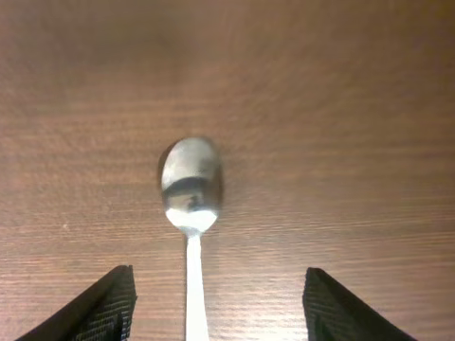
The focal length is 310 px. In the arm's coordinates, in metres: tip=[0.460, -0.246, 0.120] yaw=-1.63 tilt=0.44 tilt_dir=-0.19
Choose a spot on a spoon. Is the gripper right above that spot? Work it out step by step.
Spoon: at (191, 183)
Spot straight below the gripper: (206, 222)
Offset right in the image ≈ -0.011 m
Offset up in the image ≈ 0.026 m
Image right, in the arm's axes = (cos(yaw), sin(yaw)) = (cos(-1.63), sin(-1.63)) = (-0.059, -0.998)
Image up, in the arm's axes = (-sin(yaw), cos(yaw)) = (0.998, -0.059)
Move = offset right × image right + offset up × image up = -0.011 × (-0.059, -0.998) + 0.026 × (0.998, -0.059) = (0.027, 0.009) m
Goal = tip + move = (0.460, -0.246) + (0.027, 0.009) = (0.487, -0.237) m
Length of the move = √(0.027² + 0.009²) = 0.028 m
Lined up (within 0.02 m)? 0.028 ≥ 0.02, so no
